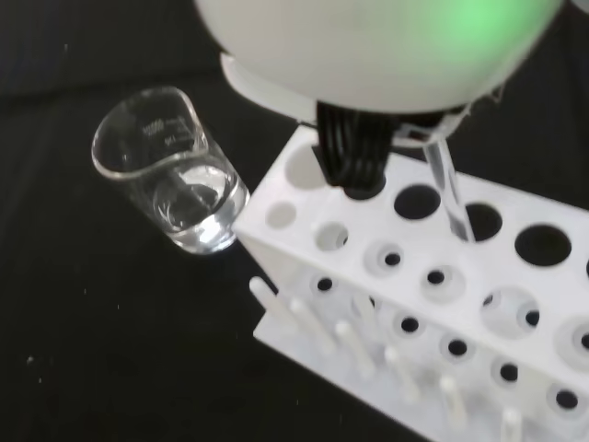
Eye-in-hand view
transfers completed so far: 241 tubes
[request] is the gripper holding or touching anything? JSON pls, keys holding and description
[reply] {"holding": true, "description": "a thin, clear, rod-like or tube-like object"}
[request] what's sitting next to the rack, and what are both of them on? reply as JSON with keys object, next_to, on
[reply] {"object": "glass beaker", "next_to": "white test tube rack", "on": "black surface"}
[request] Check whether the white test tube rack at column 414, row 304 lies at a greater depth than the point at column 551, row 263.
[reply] Nope
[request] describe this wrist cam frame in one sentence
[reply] A white gripper with black fingers is over a white test tube rack, with a glass beaker holding some clear liquid beside it on a black surface.
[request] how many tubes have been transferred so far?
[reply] 241 tubes have been transferred so far.
